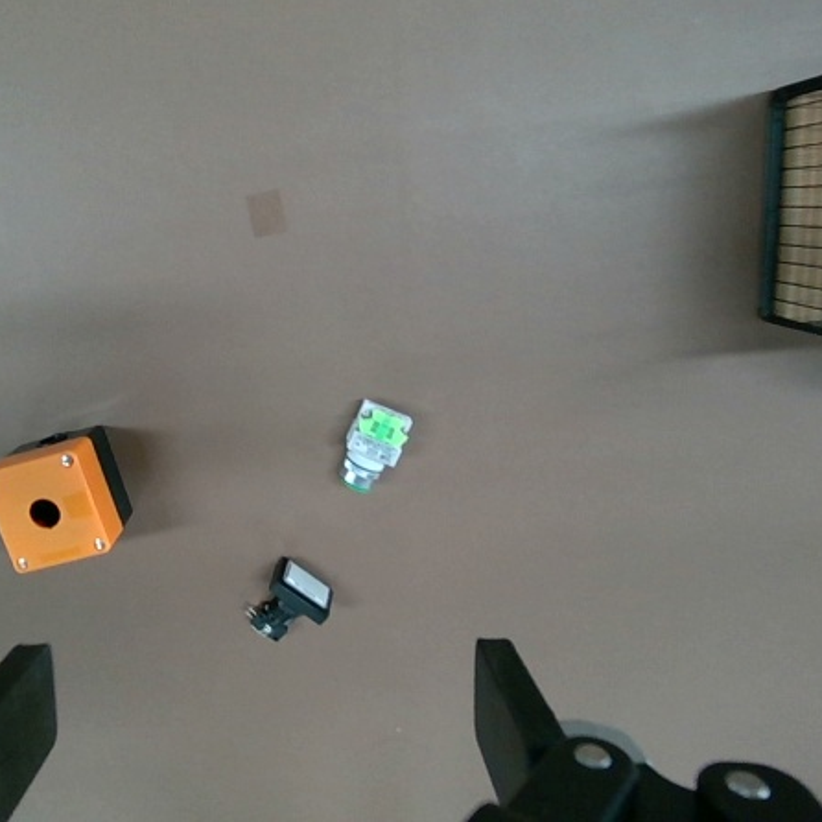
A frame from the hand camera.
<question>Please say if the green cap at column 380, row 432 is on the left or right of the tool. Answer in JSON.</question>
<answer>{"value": "right"}</answer>
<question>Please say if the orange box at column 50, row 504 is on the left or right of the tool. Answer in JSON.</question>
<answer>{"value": "left"}</answer>
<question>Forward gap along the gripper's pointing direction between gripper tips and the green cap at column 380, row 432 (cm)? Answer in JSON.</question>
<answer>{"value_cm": 34.7}</answer>
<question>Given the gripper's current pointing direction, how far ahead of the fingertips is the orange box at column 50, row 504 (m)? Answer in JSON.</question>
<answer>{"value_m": 0.333}</answer>
